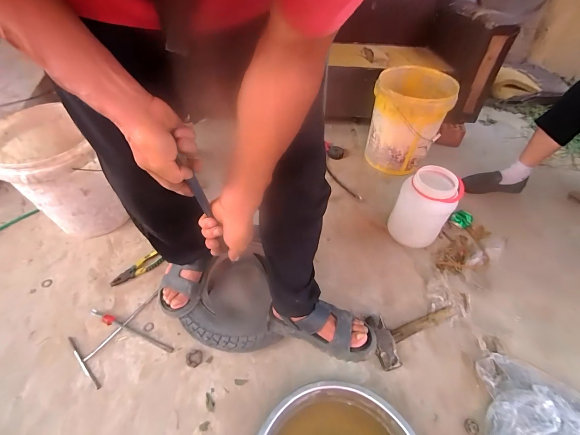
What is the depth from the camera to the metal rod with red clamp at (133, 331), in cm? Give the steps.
Edge pixels: (91, 310), (173, 352)
Actual size across the view ≈ 26.2 cm
Size in the image = √((173 - 91)² + (352 - 310)²) = 92 px
Focal length ≈ 290 px
Depth = focal length · actual size / size in the image = 290 · 26.2 / 92 = 82.6 cm
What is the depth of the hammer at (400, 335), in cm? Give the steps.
Edge pixels: (376, 339), (455, 313)
Actual size across the view ≈ 23.9 cm
Size in the image = √((455 - 376)² + (339 - 313)²) = 83 px
Depth = focal length · actual size / size in the image = 290 · 23.9 / 83 = 83.5 cm
